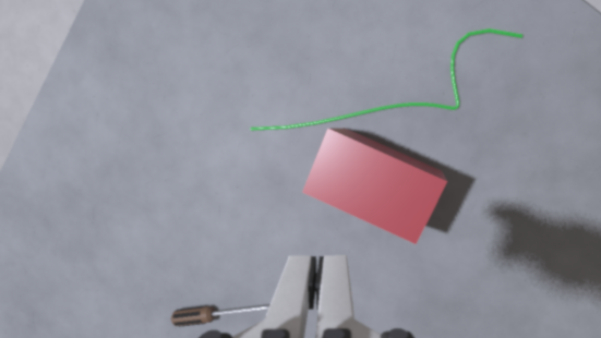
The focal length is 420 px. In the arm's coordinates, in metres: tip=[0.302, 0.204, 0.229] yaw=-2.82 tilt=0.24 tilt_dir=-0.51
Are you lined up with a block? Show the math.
Block: at (374, 183)
Spot straight below the gripper: (372, 190)
Offset right in the picture ≈ 0.002 m
Offset up in the picture ≈ 0.006 m
Picture right, in the arm's axes = (cos(yaw), sin(yaw)) = (cos(-2.82), sin(-2.82)) = (-0.949, -0.316)
Picture up, in the arm's axes = (-sin(yaw), cos(yaw)) = (0.316, -0.949)
Move = offset right × picture right + offset up × picture up = 0.002 × (-0.949, -0.316) + 0.006 × (0.316, -0.949) = (0.000, -0.006) m
New position = tip + move = (0.302, 0.204) + (0.000, -0.006) = (0.302, 0.198) m
Length of the move = √(0.000² + (-0.006)²) = 0.006 m
Lined up (within 0.02 m)? 0.006 < 0.02, so yes
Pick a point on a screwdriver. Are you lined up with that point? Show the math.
Screwdriver: at (204, 314)
Spot straight below the gripper: (372, 190)
Offset right in the picture ≈ -0.177 m
Offset up in the picture ≈ -0.138 m
Picture right, in the arm's axes = (cos(yaw), sin(yaw)) = (cos(-2.82), sin(-2.82)) = (-0.949, -0.316)
Picture up, in the arm's axes = (-sin(yaw), cos(yaw)) = (0.316, -0.949)
Move = offset right × picture right + offset up × picture up = -0.177 × (-0.949, -0.316) + (-0.138) × (0.316, -0.949) = (0.124, 0.187) m
New position = tip + move = (0.302, 0.204) + (0.124, 0.187) = (0.426, 0.391) m
Length of the move = √(0.124² + 0.187²) = 0.224 m
Lined up (within 0.02 m)? 0.224 ≥ 0.02, so no
